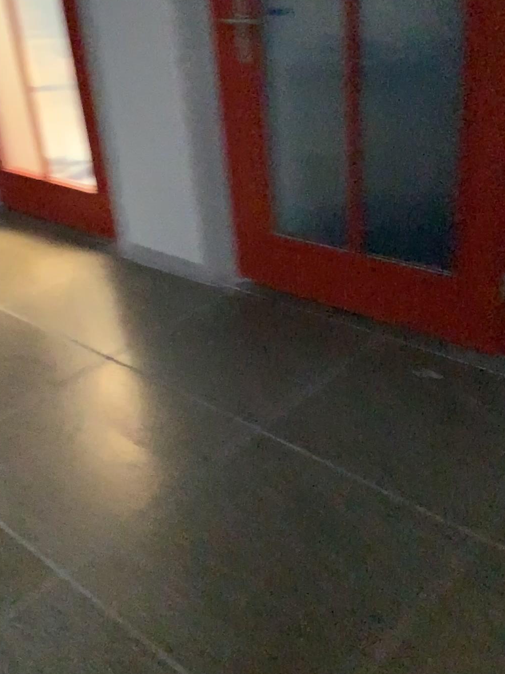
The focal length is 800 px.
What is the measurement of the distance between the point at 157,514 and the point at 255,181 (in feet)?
4.37

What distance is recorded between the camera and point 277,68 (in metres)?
3.14

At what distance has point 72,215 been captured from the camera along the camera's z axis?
374cm

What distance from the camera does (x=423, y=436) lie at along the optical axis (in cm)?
220

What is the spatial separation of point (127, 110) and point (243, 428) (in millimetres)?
1478

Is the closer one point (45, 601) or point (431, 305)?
point (45, 601)

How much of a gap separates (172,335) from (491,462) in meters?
1.21

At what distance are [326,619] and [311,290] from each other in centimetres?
141

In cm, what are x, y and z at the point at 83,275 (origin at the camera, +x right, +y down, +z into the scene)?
(-72, -26, 334)

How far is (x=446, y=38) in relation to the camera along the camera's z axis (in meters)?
2.17

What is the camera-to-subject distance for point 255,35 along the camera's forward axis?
2.61 meters

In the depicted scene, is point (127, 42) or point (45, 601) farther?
point (127, 42)

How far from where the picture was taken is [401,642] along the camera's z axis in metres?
1.64

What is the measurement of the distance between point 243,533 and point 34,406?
2.98 feet

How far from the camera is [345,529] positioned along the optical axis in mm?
1921

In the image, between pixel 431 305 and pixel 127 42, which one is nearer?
pixel 431 305

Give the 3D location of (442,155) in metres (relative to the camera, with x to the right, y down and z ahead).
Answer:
(0.56, -0.54, 2.36)

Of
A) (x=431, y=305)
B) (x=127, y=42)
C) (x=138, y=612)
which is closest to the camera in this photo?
(x=138, y=612)

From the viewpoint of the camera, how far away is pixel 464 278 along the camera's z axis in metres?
2.44

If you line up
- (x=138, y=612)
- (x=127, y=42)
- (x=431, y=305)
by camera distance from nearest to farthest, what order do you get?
(x=138, y=612) → (x=431, y=305) → (x=127, y=42)

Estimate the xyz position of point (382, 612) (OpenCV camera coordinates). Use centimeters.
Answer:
(27, 57, 170)

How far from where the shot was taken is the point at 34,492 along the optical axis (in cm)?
213

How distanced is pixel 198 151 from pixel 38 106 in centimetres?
122
